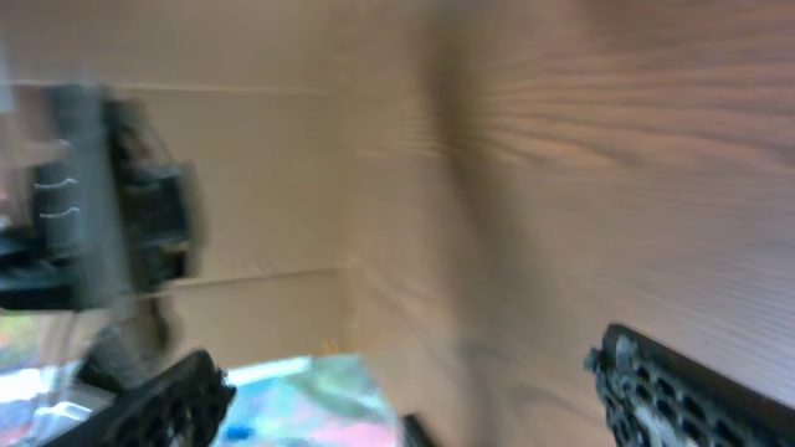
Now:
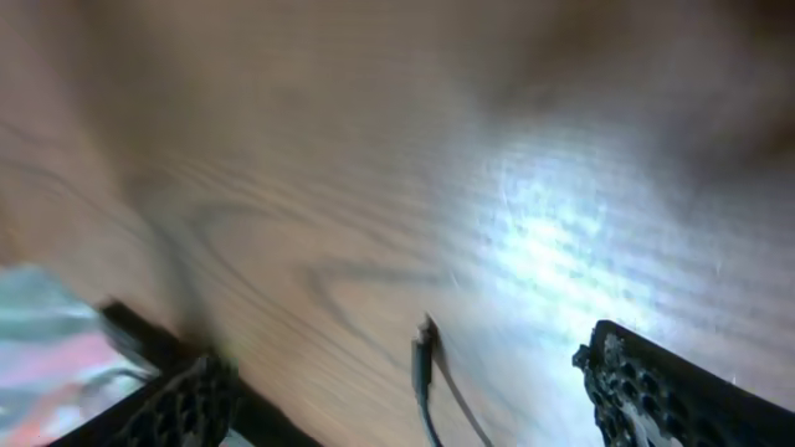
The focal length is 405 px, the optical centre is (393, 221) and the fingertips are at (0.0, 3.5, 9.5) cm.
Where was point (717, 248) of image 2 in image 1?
out of view
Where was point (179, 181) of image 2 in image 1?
[510, 362]
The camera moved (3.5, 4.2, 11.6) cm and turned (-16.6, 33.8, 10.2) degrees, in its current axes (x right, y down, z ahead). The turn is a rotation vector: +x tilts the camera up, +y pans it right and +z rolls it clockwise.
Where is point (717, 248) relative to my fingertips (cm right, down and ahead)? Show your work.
Match in image 1: out of view, so can't triangulate
Estimated depth ≈ 11.5 cm
Right of the camera = (x - centre x) * depth / focal length = (717 - 393) * 11.5 / 405 = 9.2 cm
Down from the camera = (y - centre y) * depth / focal length = (248 - 221) * 11.5 / 405 = 0.8 cm
Offset = (right, down, depth) - fingertips = (9.2, 0.8, 11.5) - (0.0, 3.5, 9.5) = (9.2, -2.7, 2.0) cm
Would closing now pinch that exact spot? no
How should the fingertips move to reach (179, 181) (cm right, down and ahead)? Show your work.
Match in image 1: (510, 362)
Lens distortion: small
With the camera's turn undone = (510, 362) rotated by (16.6, -33.8, -10.2) degrees = (276, 236)
Parallax in x = 276 - 179 = 97 px
Pixels from centre = 276 - 393 = -117 px
Depth = (focal length * move right - pixels from centre * move ahead) / parallax = (405 * 3.5 - (-117) * 11.6) / 97 = (1417.5 - (-1357.2)) / 97 = 2774.7 / 97 = 28.6 cm
Right of the camera = (x - centre x) * depth / focal length = (179 - 393) * 28.6 / 405 = -15.1 cm
Down from the camera = (y - centre y) * depth / focal length = (181 - 221) * 28.6 / 405 = -2.8 cm
Offset = (right, down, depth) - fingertips = (-15.1, -2.8, 28.6) - (0.0, 3.5, 9.5) = (-15.1, -6.3, 19.1) cm
Would closing now pinch that exact spot? no
